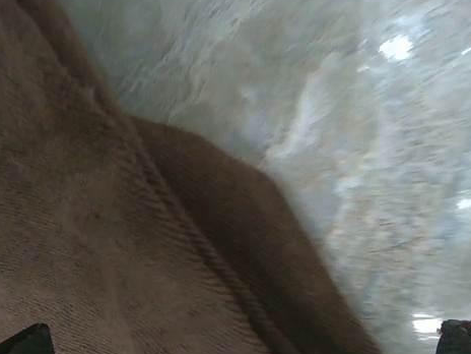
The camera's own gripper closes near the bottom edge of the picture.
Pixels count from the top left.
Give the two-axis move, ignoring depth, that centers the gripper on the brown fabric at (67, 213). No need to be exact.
You point straight at the brown fabric at (67, 213) after moving 0.04 metres left and 0.03 metres up.
